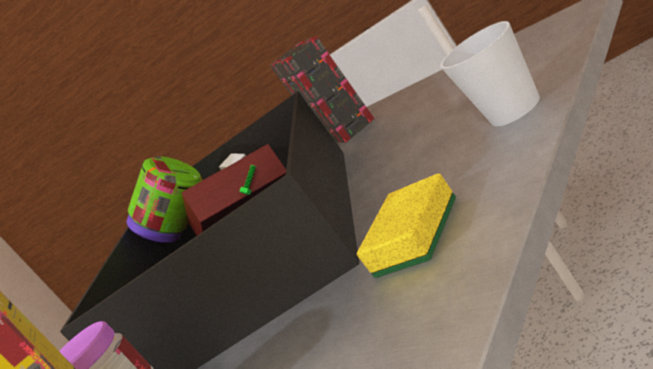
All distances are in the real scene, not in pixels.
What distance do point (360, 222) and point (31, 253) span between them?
377.2 centimetres

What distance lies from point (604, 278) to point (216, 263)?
1451mm

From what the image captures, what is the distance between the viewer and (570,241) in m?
2.117

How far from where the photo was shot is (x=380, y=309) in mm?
616

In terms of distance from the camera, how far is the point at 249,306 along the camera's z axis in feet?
2.411

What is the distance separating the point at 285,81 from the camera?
3.835 ft

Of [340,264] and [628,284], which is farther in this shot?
[628,284]

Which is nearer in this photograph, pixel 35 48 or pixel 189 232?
pixel 189 232

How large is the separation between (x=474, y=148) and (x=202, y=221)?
14.11 inches

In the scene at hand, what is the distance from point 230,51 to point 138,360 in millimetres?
2843

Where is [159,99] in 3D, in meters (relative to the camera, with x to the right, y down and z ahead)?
(-0.836, -0.425, 3.522)

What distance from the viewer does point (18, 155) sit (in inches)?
150.75

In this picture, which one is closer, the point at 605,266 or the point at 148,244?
the point at 148,244

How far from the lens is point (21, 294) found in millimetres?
4043

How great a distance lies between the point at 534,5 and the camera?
3001 mm

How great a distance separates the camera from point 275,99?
3.410 meters

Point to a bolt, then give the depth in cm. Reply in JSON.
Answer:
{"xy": [248, 181], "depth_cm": 92.1}

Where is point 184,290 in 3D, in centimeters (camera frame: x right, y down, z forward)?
(-14.7, 11.0, 72.8)
